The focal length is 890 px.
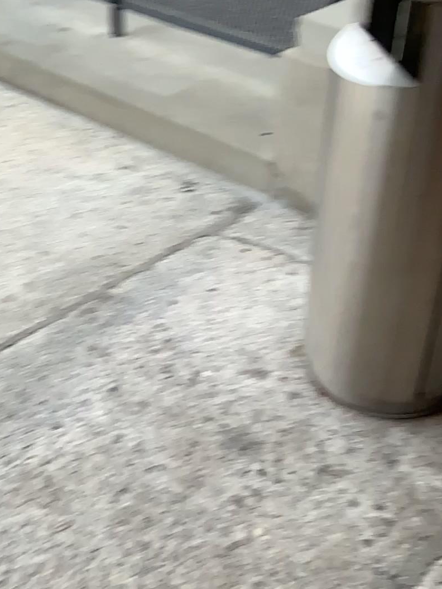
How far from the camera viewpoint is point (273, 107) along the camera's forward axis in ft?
9.65

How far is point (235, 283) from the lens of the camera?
2500 mm

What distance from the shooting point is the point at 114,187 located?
2954 mm

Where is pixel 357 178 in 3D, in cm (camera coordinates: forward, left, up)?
(173, -26, 22)

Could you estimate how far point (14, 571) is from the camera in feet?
5.50

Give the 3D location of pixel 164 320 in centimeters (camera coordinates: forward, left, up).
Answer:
(235, 15, -7)

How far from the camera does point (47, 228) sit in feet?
8.95

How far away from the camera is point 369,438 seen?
201 centimetres

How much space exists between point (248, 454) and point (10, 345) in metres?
0.70

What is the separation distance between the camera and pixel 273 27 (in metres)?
3.15

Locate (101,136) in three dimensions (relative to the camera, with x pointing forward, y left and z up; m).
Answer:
(3.27, 0.44, 0.58)

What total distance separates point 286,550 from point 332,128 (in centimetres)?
90

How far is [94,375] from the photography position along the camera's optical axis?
216cm

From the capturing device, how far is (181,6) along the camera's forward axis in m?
3.41

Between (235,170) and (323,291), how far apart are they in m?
1.02
